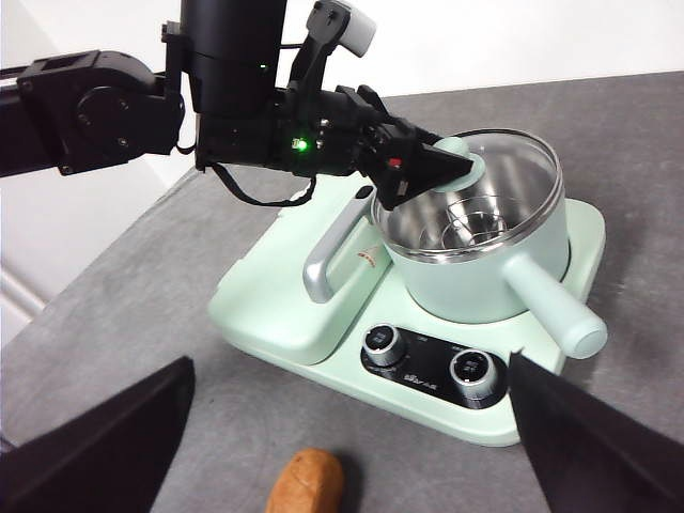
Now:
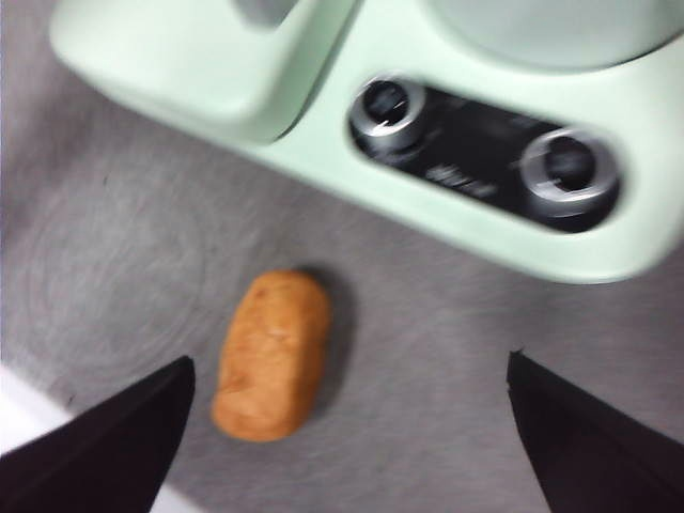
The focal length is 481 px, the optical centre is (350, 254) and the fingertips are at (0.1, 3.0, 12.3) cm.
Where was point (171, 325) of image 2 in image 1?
[236, 499]
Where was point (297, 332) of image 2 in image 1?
[318, 483]
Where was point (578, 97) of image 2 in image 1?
[480, 336]
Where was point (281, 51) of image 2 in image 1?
[329, 312]
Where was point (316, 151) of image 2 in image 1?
[342, 368]
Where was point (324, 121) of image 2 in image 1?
[349, 350]
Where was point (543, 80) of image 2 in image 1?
[462, 327]
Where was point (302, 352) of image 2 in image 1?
[319, 497]
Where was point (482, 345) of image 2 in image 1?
[443, 507]
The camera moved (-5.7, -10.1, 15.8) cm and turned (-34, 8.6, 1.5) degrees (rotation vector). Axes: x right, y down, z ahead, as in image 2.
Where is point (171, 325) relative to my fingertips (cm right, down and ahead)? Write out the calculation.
Same point in image 1: (236, 499)
Lens distortion: small
Without the rotation = (236, 499) rotated by (34, -8.6, -1.5) degrees = (174, 202)
Disparity in y = 202 - 325 = -123 px
Pixels from centre = 202 - 254 = -52 px
Depth = (focal length * move down - pixels from centre * move ahead) / disparity = (481 * (-10.1) - (-52) * 15.8) / (-123) = (-4858.1 - (-821.6)) / (-123) = -4036.5 / (-123) = 32.8 cm
Right of the camera = (x - centre x) * depth / focal length = (171 - 350) * 32.8 / 481 = -12.2 cm
Down from the camera = (y - centre y) * depth / focal length = (325 - 254) * 32.8 / 481 = 4.8 cm
Offset = (right, down, depth) - fingertips = (-12.2, 4.8, 32.8) - (0.1, 3.0, 12.3) = (-12.3, 1.8, 20.5) cm
Between the fingers? no
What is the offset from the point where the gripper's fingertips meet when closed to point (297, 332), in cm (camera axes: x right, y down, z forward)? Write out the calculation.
Same point in image 1: (318, 483)
Lens distortion: small
Without the rotation = (318, 483) rotated by (34, -8.6, -1.5) degrees = (250, 184)
Disparity in y = 184 - 332 = -148 px
Pixels from centre = 184 - 254 = -70 px
Depth = (focal length * move down - pixels from centre * move ahead) / disparity = (481 * (-10.1) - (-70) * 15.8) / (-148) = (-4858.1 - (-1106)) / (-148) = -3752.1 / (-148) = 25.4 cm
Right of the camera = (x - centre x) * depth / focal length = (297 - 350) * 25.4 / 481 = -2.8 cm
Down from the camera = (y - centre y) * depth / focal length = (332 - 254) * 25.4 / 481 = 4.1 cm
Offset = (right, down, depth) - fingertips = (-2.8, 4.1, 25.4) - (0.1, 3.0, 12.3) = (-2.9, 1.1, 13.1) cm
Between the fingers? no
